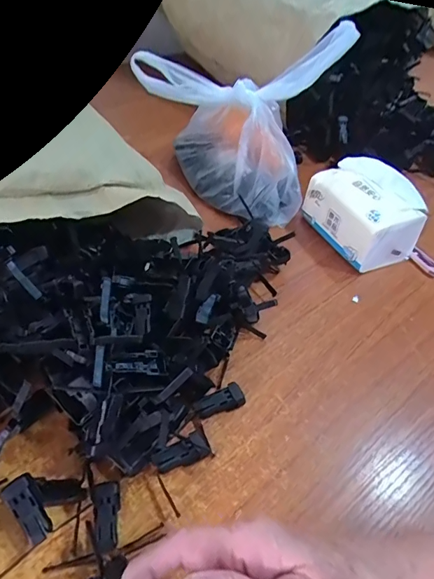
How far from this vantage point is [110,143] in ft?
1.616

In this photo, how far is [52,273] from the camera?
37.8 centimetres

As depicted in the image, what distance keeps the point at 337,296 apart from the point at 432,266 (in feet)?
0.458

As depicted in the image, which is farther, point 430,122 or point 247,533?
point 430,122

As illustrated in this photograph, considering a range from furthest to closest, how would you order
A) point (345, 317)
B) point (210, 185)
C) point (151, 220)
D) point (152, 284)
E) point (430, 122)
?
point (430, 122)
point (210, 185)
point (151, 220)
point (345, 317)
point (152, 284)

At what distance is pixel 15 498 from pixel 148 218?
0.340 metres

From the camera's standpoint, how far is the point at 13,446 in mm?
350

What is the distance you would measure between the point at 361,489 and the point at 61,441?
256mm

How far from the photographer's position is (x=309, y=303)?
0.486 m

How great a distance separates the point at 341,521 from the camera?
33.2 cm

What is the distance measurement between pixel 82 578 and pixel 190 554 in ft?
0.421

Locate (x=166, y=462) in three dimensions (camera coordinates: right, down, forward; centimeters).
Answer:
(-4.1, 13.8, 33.5)

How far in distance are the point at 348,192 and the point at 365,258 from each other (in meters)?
0.083

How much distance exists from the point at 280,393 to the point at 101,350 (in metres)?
0.182

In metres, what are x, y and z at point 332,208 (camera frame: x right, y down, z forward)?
(0.146, -0.103, 0.531)

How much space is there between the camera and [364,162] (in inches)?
21.57

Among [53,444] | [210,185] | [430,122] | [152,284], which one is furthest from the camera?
[430,122]

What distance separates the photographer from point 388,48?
0.799 meters

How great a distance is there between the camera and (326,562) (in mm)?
208

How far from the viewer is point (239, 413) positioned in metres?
0.385

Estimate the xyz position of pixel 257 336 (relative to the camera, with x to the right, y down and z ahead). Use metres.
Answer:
(0.043, 0.050, 0.446)

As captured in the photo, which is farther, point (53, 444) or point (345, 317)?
point (345, 317)

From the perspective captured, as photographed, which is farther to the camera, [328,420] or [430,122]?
[430,122]
